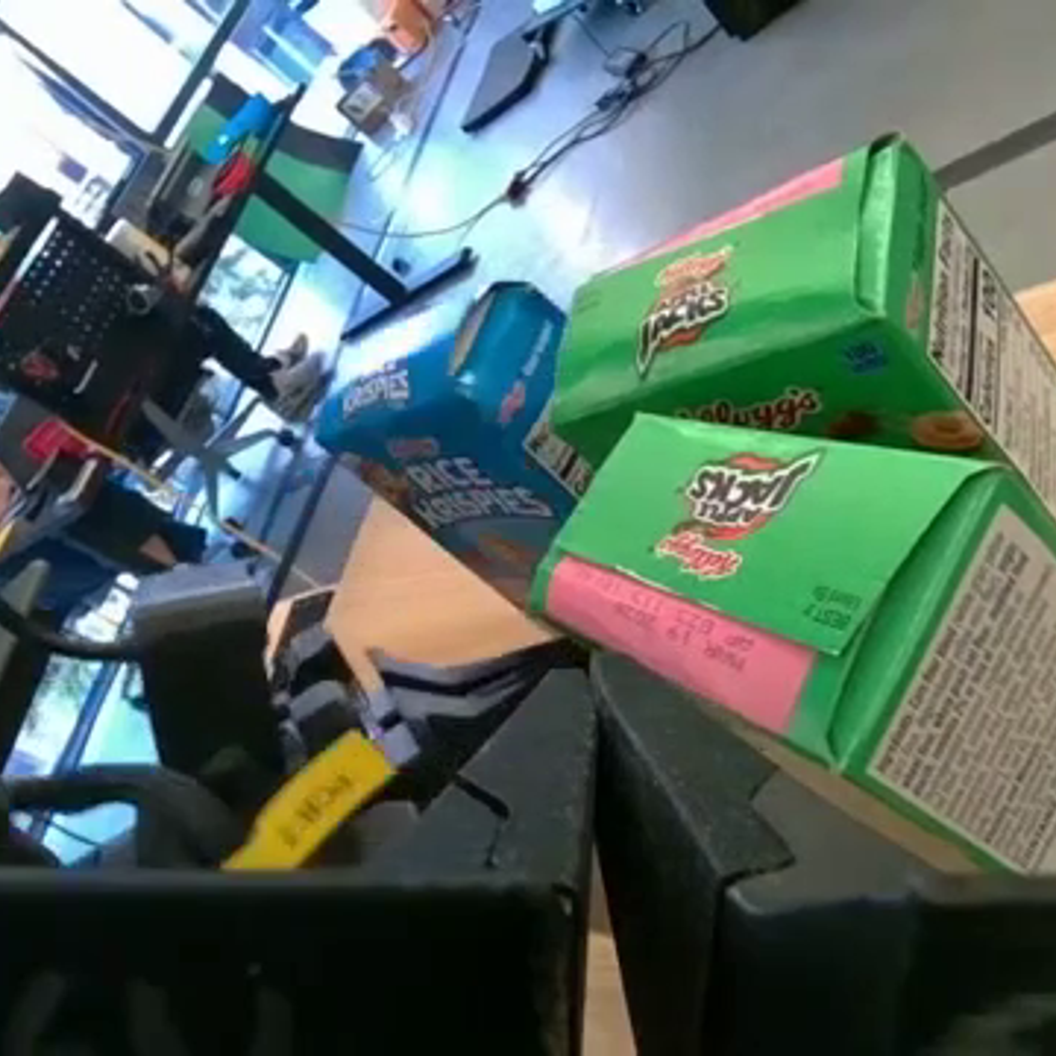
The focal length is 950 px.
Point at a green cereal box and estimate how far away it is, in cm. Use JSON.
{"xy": [846, 585], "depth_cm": 11.6}
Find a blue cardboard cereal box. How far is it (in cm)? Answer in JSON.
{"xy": [435, 423], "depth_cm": 22.2}
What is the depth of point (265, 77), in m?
3.81
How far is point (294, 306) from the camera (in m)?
3.56
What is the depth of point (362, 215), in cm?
367.7
